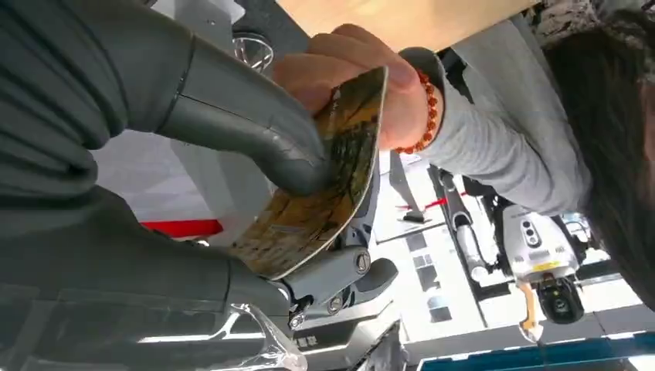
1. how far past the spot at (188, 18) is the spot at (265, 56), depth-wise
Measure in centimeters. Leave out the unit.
48.9
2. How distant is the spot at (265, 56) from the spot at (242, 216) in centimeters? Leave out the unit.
98.7
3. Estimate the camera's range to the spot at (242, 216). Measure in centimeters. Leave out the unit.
101.0
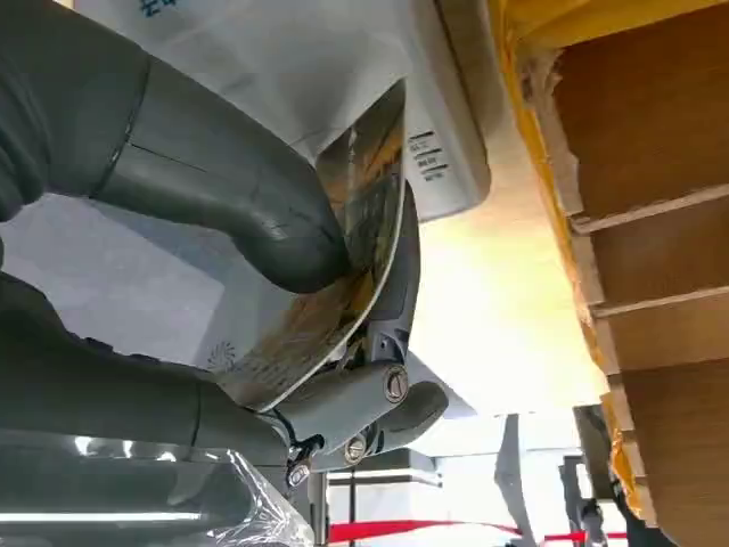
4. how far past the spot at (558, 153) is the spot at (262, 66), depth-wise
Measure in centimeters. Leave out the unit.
3.6
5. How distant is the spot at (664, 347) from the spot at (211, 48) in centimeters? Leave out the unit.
18.5
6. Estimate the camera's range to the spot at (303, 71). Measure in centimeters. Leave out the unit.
13.5
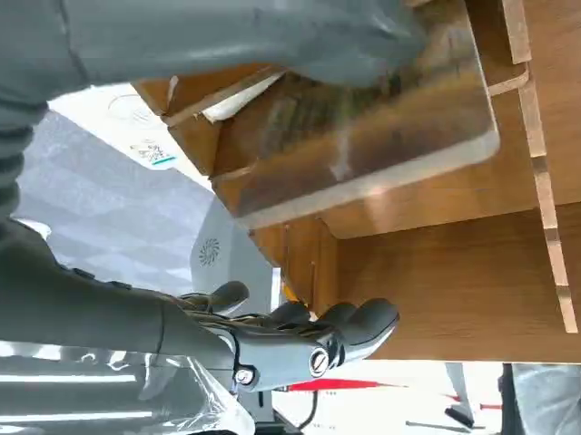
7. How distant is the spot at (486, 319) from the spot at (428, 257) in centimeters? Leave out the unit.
3.9
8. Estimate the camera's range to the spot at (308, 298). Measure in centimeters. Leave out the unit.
19.0
